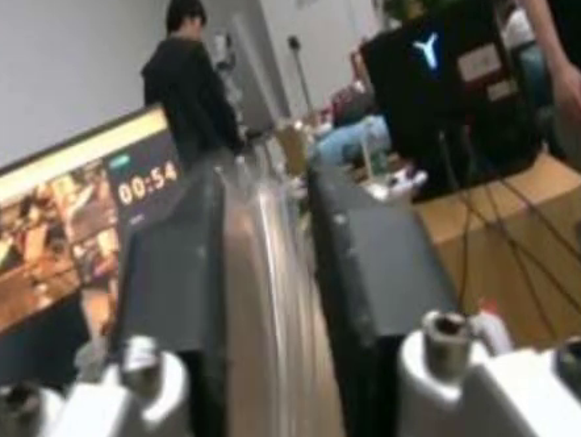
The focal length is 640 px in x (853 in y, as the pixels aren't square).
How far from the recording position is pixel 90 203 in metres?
1.37

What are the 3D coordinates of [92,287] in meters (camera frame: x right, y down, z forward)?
(-0.431, 0.113, 1.358)

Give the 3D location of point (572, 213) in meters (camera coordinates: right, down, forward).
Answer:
(0.584, -0.010, 1.424)

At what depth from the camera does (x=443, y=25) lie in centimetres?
166.6

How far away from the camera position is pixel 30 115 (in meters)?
3.84

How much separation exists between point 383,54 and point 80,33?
345.0 cm

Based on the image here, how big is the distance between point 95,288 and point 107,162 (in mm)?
213

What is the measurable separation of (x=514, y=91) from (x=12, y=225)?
1215 mm

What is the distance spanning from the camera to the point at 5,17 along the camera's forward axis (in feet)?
12.49

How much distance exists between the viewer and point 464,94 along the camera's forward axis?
1670 millimetres

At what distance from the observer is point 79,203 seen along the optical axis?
1.36 metres

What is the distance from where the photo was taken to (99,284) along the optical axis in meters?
1.36

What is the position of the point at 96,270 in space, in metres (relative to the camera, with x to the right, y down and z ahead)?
(-0.425, 0.086, 1.366)

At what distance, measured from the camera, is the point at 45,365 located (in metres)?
1.29

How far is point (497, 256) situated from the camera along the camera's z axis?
4.758 feet
